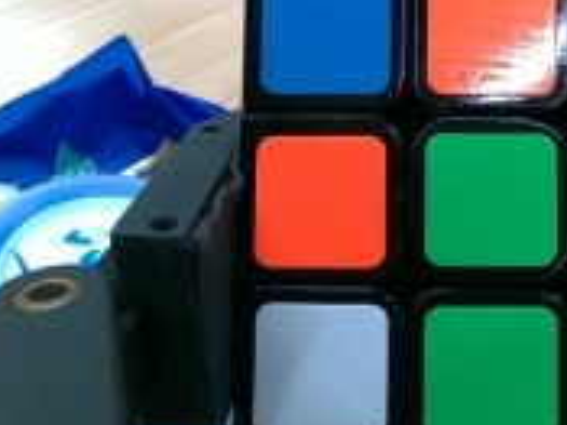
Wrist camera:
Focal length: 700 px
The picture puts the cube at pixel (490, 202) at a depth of 8.1 cm.
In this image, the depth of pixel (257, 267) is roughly 8.9 cm.
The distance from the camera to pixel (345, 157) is 8.5 cm.
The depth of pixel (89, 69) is 26.5 cm.
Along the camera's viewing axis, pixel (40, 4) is 38.7 cm out.
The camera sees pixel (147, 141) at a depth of 26.8 cm.
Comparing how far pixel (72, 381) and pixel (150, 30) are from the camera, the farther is pixel (150, 30).
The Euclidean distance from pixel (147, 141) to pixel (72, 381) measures 21.0 cm.
